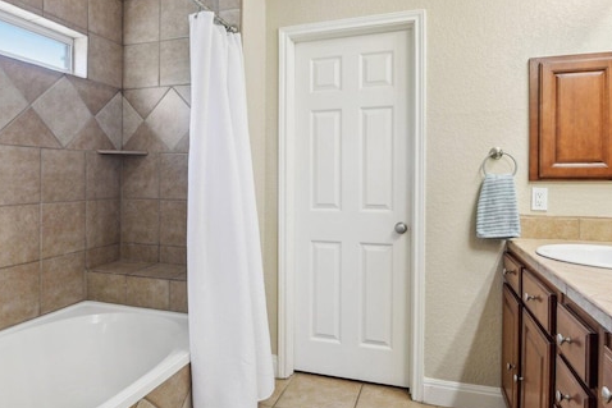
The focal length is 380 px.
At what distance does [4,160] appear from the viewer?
183 centimetres

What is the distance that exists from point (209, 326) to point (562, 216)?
173cm

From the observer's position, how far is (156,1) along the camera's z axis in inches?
97.4

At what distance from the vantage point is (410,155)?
208 cm

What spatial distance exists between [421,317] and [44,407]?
1866 mm

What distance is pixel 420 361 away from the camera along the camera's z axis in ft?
6.81

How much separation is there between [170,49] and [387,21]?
4.71ft

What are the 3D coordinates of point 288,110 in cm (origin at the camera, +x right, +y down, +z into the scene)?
(-10, -56, 220)

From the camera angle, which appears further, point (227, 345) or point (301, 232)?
point (301, 232)

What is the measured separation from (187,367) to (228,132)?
1.03 m

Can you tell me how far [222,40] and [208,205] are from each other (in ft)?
2.51

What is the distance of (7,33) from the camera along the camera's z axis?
1944mm

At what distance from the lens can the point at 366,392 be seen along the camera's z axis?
2182 mm

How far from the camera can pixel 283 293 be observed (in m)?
2.28

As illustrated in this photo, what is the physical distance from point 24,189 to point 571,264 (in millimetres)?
2476

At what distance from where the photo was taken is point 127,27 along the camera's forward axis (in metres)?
2.55

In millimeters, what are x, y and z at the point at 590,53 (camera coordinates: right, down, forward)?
(1344, -716, 1744)

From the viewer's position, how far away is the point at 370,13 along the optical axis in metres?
2.02

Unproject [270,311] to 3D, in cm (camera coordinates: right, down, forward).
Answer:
(-21, 64, 231)

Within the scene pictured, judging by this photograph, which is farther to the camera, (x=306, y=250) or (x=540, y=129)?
(x=306, y=250)

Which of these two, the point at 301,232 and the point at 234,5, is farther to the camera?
the point at 301,232
